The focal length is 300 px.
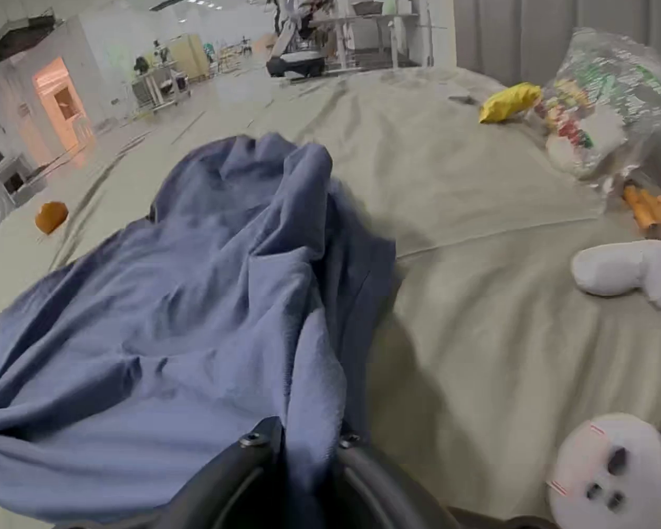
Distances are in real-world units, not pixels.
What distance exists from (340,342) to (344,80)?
29.41 inches

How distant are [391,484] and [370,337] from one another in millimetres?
113

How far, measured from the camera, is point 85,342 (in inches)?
7.19

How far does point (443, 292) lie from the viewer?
0.629 ft

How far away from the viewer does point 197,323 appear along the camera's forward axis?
0.18m

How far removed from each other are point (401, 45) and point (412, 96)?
3.85m

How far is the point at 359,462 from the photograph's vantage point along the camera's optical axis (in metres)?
0.07

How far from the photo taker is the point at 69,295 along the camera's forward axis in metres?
0.24

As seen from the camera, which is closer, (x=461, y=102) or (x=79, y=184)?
(x=461, y=102)

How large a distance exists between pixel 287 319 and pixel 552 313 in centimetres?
17.5

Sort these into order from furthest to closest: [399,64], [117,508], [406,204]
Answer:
1. [399,64]
2. [406,204]
3. [117,508]

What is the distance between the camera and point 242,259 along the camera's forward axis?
0.20m

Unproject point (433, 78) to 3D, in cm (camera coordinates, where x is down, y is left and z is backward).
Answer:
(-46.2, -26.0, -62.6)

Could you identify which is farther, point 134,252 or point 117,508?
point 134,252

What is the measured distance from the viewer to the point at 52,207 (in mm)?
407

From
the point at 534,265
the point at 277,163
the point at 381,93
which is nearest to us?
the point at 534,265

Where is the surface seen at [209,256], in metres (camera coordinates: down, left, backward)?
(-0.008, 0.097, -0.227)

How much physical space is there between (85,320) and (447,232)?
318 millimetres

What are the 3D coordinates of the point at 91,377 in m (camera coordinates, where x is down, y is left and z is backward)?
(0.075, 0.164, -0.149)

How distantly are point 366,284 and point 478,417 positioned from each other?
0.341 ft

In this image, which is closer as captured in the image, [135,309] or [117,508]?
[117,508]

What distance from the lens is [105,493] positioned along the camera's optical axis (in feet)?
0.32

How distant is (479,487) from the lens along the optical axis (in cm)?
10.7
